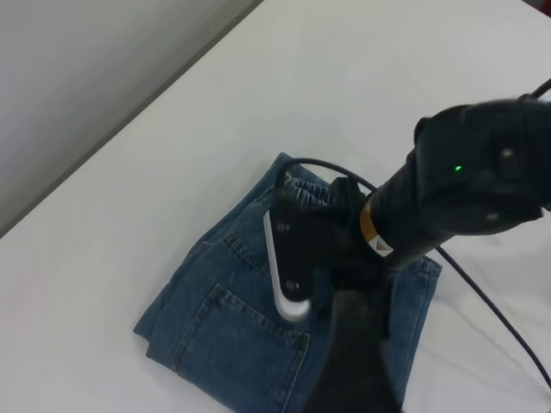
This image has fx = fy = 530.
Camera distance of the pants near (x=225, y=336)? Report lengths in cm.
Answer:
53.8 cm from the camera.
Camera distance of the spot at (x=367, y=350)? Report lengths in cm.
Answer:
9.8 cm from the camera.
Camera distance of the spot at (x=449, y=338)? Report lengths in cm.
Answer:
58.4 cm from the camera.
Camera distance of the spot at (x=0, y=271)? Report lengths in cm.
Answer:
59.4 cm from the camera.
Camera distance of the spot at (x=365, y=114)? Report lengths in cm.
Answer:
68.9 cm from the camera.
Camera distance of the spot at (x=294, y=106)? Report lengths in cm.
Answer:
68.9 cm from the camera.
